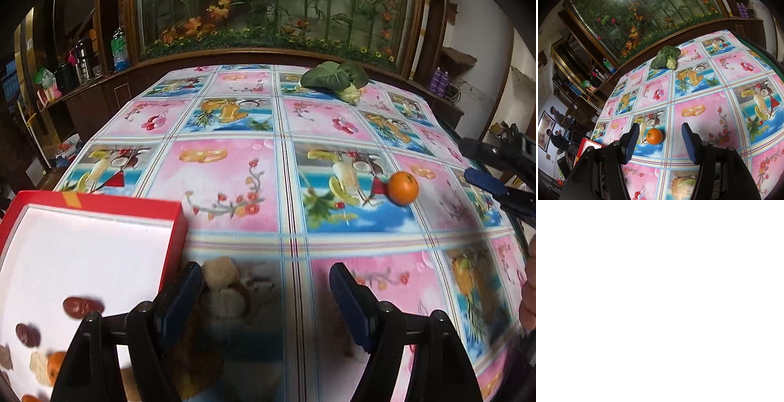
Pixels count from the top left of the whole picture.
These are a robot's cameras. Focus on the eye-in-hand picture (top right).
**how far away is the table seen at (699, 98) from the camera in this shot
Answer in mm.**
203 mm

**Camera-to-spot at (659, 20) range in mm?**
857 mm

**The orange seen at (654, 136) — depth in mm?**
175 mm

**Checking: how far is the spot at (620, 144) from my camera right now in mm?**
75 mm

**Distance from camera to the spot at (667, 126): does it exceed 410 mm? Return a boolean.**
False

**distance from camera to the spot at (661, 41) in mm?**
992 mm

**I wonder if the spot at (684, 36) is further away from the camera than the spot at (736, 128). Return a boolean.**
True

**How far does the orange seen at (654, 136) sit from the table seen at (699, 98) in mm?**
129 mm

